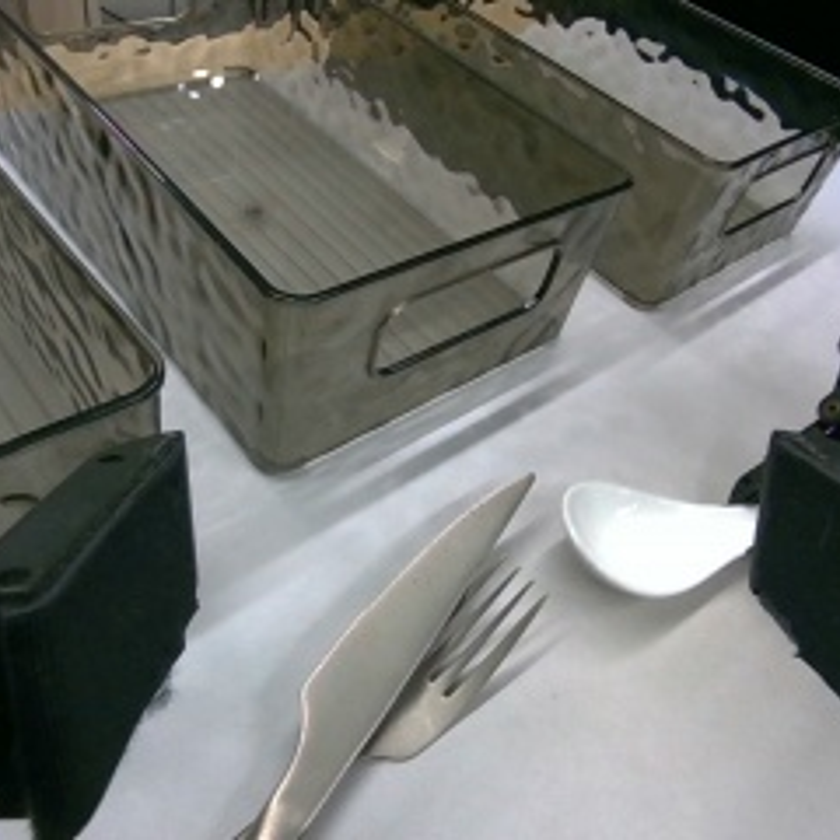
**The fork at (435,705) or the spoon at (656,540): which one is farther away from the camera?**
The more distant is the spoon.

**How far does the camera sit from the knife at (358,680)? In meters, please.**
About 0.193 m from the camera.

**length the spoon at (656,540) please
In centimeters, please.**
I make the spoon at (656,540) about 5.6 cm.

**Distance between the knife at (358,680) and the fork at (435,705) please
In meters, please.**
About 0.028 m.

